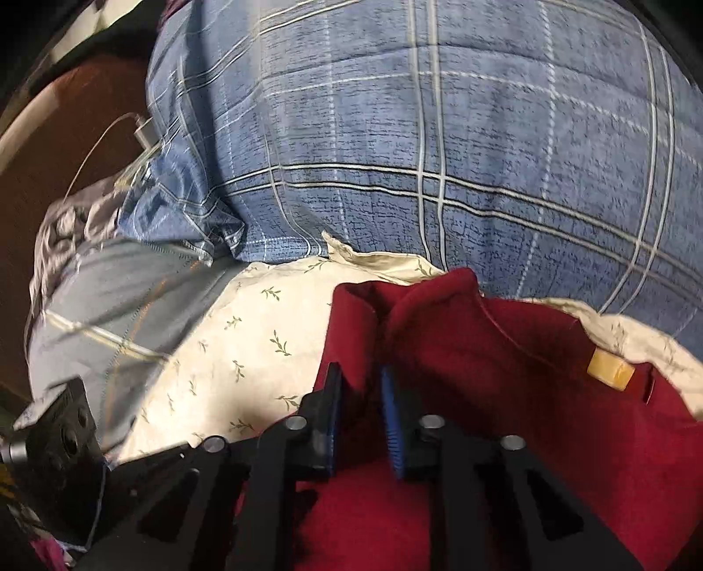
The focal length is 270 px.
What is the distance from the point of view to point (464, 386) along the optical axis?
125mm

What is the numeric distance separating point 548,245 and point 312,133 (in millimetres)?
206

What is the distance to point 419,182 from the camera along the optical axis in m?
0.18

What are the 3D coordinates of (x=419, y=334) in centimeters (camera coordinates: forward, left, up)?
(14.2, -3.4, -1.9)

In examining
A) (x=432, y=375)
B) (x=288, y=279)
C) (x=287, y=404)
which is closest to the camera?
(x=432, y=375)

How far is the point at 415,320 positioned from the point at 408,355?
20 mm

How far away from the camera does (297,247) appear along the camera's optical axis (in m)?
0.32

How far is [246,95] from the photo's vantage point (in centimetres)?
21.0

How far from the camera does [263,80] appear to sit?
18.8cm

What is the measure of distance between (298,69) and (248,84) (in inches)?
3.07

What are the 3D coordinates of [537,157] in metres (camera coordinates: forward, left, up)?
(0.121, -0.111, 0.087)

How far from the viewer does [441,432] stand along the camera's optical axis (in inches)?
2.83

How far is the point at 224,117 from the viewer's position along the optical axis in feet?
0.81

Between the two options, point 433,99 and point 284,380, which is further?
point 284,380

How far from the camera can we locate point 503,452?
0.205 feet

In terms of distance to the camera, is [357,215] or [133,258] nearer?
[357,215]

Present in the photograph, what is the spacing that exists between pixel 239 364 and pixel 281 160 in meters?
0.20
